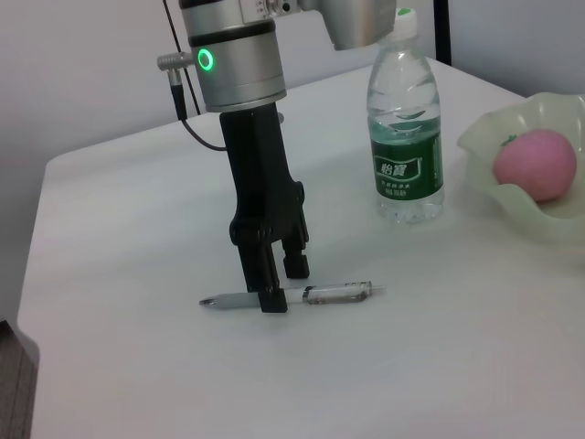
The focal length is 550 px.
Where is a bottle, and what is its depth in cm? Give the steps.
Pixel: (403, 95)
Endpoints: (369, 118), (439, 114)
Size in pixels = √((439 − 369)² + (118 − 114)²) = 70 px
Real size ≈ 5.6 cm
Depth = focal length × real size ÷ size in pixels = 550 × 5.6 ÷ 70 = 44.0 cm
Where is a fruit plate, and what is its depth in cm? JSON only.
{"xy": [558, 221], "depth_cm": 40.1}
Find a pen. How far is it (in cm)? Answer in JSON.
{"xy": [350, 293], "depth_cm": 42.8}
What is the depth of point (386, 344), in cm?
38.1
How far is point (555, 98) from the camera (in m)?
0.53
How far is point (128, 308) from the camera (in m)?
0.47
